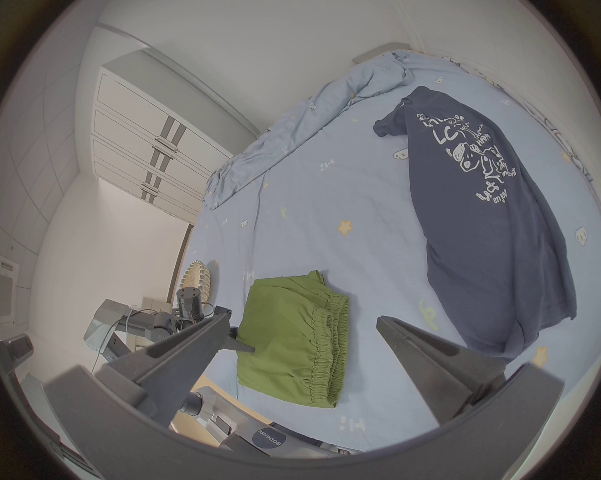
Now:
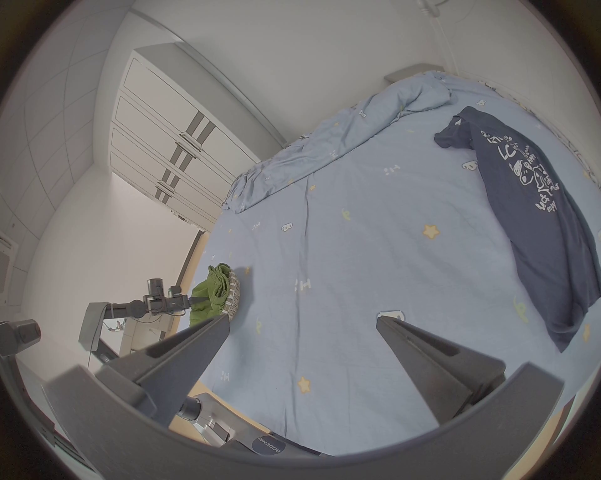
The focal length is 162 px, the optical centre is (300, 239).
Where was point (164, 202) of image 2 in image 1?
[151, 202]
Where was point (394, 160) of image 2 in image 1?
[332, 154]
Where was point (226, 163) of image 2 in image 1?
[201, 160]
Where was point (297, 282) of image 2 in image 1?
[245, 273]
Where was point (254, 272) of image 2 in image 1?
[219, 265]
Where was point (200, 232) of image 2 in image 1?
[190, 226]
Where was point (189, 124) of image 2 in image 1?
[162, 128]
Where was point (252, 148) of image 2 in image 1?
[224, 144]
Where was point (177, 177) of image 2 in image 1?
[158, 178]
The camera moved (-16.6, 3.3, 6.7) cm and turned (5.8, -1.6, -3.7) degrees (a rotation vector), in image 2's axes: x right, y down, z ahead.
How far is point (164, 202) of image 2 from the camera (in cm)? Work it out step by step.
Same point in image 1: (151, 202)
Lens distortion: too large to triangulate
Depth by eye ≈ 177.6 cm
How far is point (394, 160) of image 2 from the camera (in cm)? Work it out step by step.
Same point in image 1: (332, 154)
Lens distortion: too large to triangulate
Depth by eye ≈ 43.9 cm
